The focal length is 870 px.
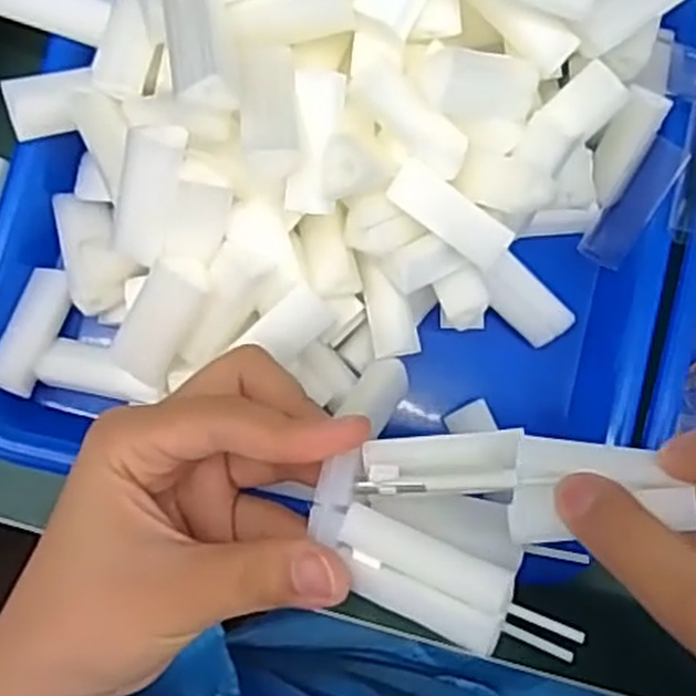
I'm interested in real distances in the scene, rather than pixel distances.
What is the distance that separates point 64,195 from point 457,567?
202 millimetres

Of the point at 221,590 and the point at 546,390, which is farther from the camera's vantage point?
the point at 546,390

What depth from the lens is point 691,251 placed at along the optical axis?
0.343 metres

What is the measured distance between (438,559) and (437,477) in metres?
0.021

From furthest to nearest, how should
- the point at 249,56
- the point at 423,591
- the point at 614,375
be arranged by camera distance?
the point at 614,375
the point at 249,56
the point at 423,591

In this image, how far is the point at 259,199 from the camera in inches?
11.80

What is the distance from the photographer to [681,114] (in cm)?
33.9

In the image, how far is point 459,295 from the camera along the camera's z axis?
32.0 cm

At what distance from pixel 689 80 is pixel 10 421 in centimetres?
29.7

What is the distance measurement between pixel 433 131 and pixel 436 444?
0.387 feet

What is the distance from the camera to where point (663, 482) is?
212 mm

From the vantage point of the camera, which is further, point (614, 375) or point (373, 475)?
point (614, 375)

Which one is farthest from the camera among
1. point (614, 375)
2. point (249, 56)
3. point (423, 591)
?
point (614, 375)

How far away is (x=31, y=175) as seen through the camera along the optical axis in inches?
12.58

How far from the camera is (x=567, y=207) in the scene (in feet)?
1.084

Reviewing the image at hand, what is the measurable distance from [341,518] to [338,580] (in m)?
0.016

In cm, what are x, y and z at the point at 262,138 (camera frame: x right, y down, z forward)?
(-2.6, -6.5, 27.0)

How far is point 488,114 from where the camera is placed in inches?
11.91

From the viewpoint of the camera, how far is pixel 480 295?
12.60 inches

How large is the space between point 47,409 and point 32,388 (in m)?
0.013

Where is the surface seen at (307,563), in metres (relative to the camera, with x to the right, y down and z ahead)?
(-0.010, 0.054, 0.221)

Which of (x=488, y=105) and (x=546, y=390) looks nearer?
(x=488, y=105)

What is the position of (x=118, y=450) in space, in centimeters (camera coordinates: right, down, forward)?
(-6.6, 3.0, 25.4)
